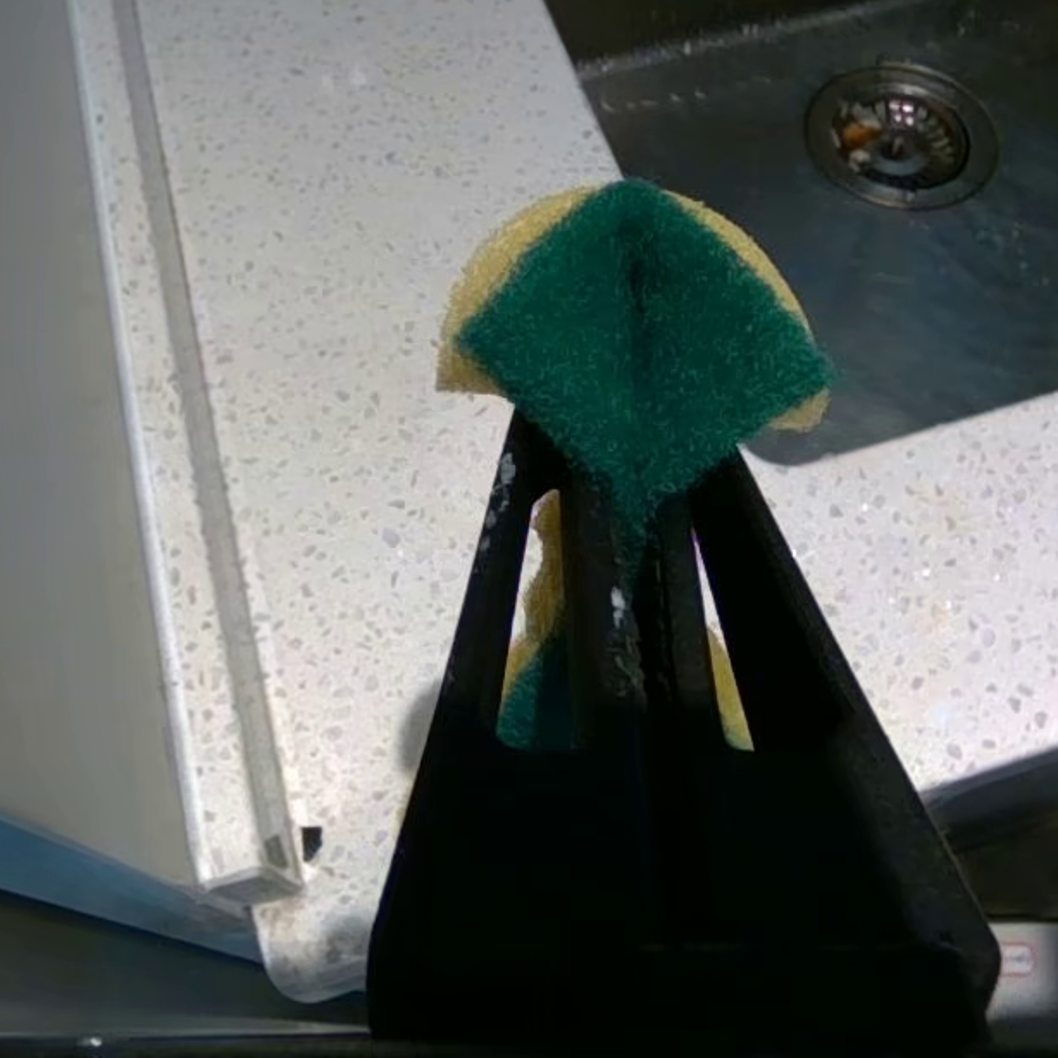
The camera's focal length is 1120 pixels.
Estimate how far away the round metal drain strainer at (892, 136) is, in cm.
70.9
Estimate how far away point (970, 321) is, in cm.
63.6
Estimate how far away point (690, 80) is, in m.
0.72
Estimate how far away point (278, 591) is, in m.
0.32
